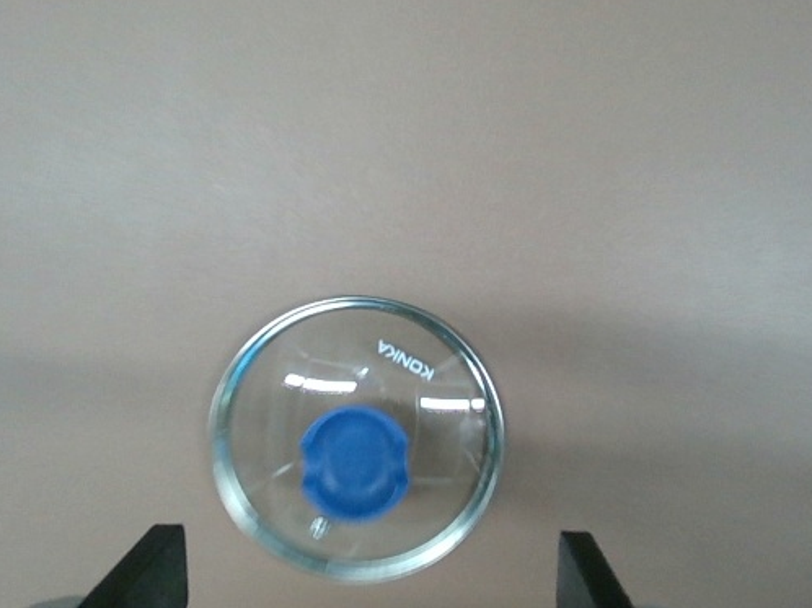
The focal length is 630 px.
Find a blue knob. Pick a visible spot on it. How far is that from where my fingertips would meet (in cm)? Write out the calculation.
Where the fingertips would meet: pixel (373, 567), depth ≈ 16.4 cm
Blue knob: pixel (354, 447), depth ≈ 32.5 cm
Ahead = object depth − fingertip depth = 32.5 − 16.4 = 16.1 cm
Right of the fingertips ≈ -2.0 cm
Down from the fingertips ≈ -0.1 cm
Total distance = √(ahead² + right² + down²) = √(16.1² + (-2.0)² + (-0.1)²) = 16.2 cm
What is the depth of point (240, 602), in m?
0.39
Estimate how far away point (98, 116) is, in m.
0.35
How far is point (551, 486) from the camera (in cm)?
38.7
